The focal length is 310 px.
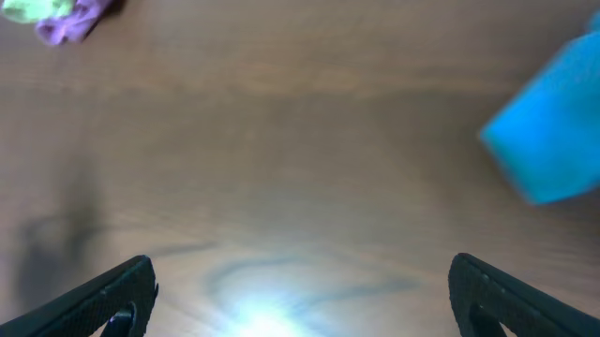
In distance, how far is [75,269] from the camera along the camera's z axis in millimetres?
372

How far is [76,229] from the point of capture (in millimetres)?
389

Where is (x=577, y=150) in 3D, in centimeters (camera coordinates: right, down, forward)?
(19.5, -1.2, 20.9)

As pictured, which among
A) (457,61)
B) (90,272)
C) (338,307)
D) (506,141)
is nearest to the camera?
(506,141)

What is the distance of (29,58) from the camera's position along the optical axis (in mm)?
532

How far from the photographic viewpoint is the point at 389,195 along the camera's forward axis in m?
0.286

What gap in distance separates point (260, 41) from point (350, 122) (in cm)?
16.6

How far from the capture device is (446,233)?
26.2 centimetres

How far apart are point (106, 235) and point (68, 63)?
31.5 cm

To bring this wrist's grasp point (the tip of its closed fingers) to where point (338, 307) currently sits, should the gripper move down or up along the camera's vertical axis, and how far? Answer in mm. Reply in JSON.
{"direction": "down", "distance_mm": 91}

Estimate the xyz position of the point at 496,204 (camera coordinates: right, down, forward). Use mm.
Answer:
(170, 32, 257)

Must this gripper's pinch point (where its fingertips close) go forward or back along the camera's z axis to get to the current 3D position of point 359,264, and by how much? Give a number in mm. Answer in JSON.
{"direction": "forward", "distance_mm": 182}

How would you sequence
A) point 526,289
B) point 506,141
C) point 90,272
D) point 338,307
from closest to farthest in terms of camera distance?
point 526,289, point 506,141, point 338,307, point 90,272

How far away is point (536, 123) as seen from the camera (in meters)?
0.226

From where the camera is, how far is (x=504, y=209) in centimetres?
25.4

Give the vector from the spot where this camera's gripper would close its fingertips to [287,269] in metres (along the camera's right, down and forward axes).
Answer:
(-0.009, 0.064, 0.201)

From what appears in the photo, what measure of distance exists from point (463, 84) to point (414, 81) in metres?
0.045

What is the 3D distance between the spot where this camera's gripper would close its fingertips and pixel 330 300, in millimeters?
203

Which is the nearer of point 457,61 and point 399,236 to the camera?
point 399,236

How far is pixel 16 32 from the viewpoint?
570 millimetres

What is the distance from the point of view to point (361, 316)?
264mm

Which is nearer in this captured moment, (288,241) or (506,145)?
(506,145)

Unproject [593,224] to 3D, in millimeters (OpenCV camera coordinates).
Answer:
(230, 44, 234)

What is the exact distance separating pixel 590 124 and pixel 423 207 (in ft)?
0.418

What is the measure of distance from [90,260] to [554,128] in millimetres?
485

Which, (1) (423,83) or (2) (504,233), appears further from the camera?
(1) (423,83)

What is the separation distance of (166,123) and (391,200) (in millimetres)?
294
